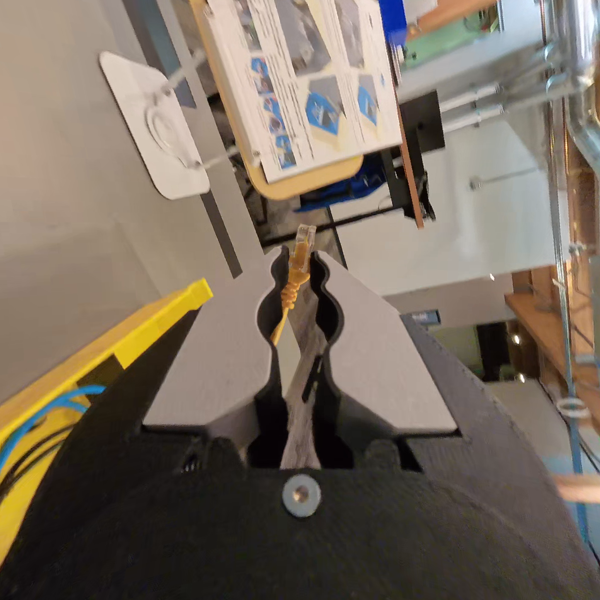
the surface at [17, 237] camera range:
31 centimeters
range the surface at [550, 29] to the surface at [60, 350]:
453 centimeters
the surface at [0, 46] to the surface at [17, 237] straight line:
22 centimeters
